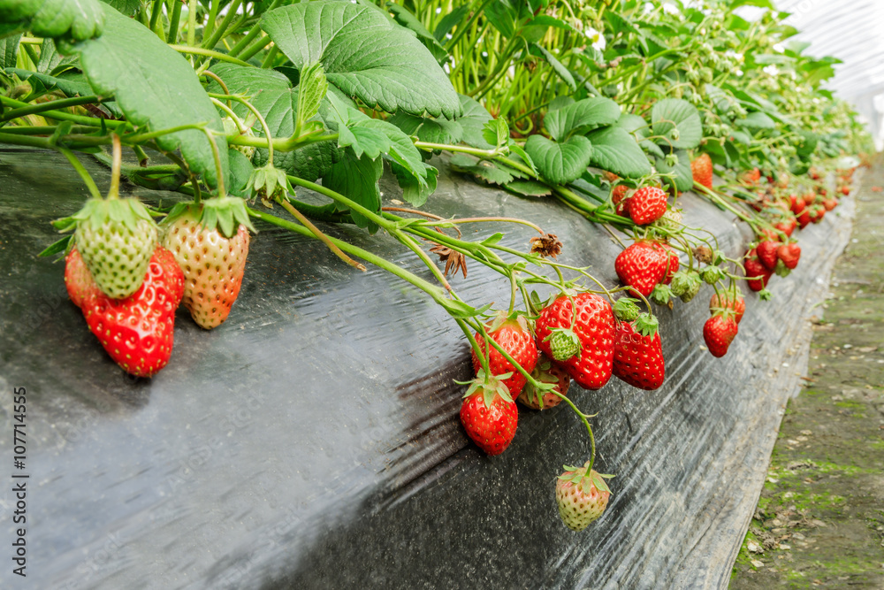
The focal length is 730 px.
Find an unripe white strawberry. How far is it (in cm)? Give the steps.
Position in the image: (209, 257)
Endpoints: (205, 203), (214, 326)
Apparent size = sqrt((214 - 205)^2 + (326 - 203)^2) = 123 px
Physical size: about 4.6 cm
Distance from the camera = focal length * physical size / apparent size = 730 * 4.6 / 123 = 27.3 cm
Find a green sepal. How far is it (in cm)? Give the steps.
Position in the image: (215, 214)
Endpoints: (169, 211), (247, 217)
Apparent size = sqrt((247 - 169)^2 + (217 - 211)^2) = 78 px
Physical size: about 2.7 cm
Distance from the camera = focal length * physical size / apparent size = 730 * 2.7 / 78 = 25.3 cm
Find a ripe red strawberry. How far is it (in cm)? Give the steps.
Position in the image: (139, 318)
Endpoints: (117, 363), (170, 254)
Apparent size = sqrt((170 - 117)^2 + (363 - 254)^2) = 121 px
Physical size: about 4.1 cm
Distance from the camera = focal length * physical size / apparent size = 730 * 4.1 / 121 = 24.7 cm
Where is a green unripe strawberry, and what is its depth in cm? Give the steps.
Position in the image: (116, 243)
Endpoints: (109, 199), (124, 297)
Apparent size = sqrt((124 - 109)^2 + (297 - 199)^2) = 99 px
Physical size: about 3.1 cm
Distance from the camera = focal length * physical size / apparent size = 730 * 3.1 / 99 = 22.9 cm
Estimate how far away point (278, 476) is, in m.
0.28
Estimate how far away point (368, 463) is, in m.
0.30
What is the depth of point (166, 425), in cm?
26.0
